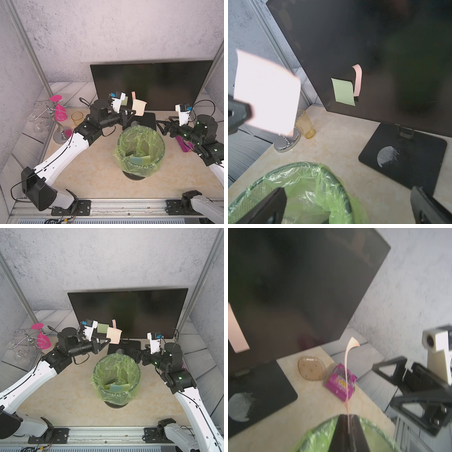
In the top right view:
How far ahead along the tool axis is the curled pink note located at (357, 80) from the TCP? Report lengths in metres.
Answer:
Around 0.261 metres
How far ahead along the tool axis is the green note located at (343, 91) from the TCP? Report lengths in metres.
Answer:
Around 0.304 metres
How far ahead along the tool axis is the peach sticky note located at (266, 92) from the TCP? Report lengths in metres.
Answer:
Around 0.072 metres
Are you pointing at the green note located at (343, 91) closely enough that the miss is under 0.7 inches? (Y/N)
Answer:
N
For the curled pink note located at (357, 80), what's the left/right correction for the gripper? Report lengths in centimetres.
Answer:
Right: 1.8 centimetres
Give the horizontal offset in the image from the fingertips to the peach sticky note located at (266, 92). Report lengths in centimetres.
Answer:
Left: 9.2 centimetres
